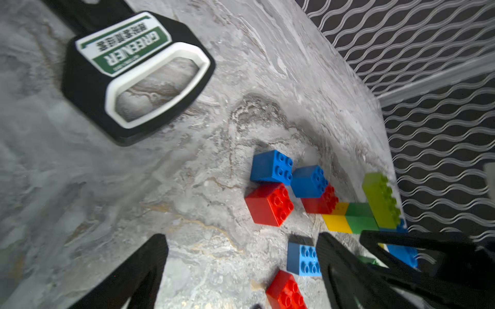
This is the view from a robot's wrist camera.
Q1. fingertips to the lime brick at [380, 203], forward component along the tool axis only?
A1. Around 4 inches to go.

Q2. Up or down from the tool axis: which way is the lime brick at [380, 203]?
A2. The gripper should go down.

